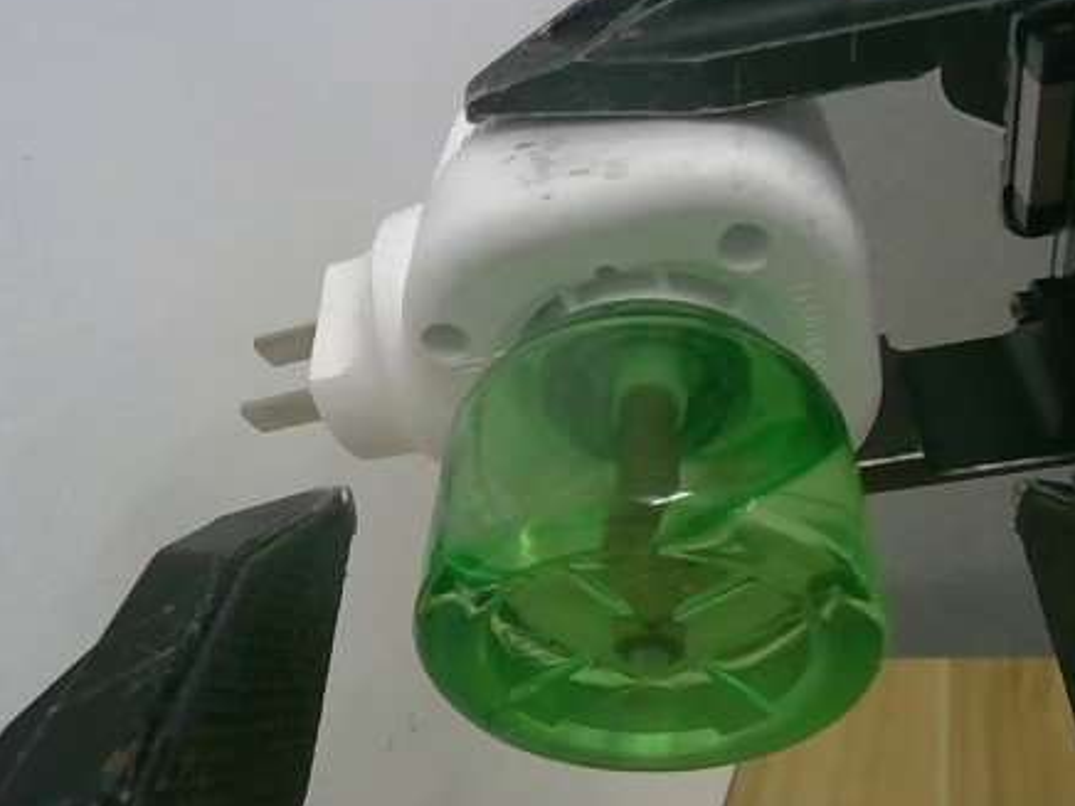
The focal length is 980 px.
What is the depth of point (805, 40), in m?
0.10
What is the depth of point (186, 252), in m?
0.21
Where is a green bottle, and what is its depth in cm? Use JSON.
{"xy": [649, 595], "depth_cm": 8.8}
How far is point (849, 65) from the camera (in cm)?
9.8
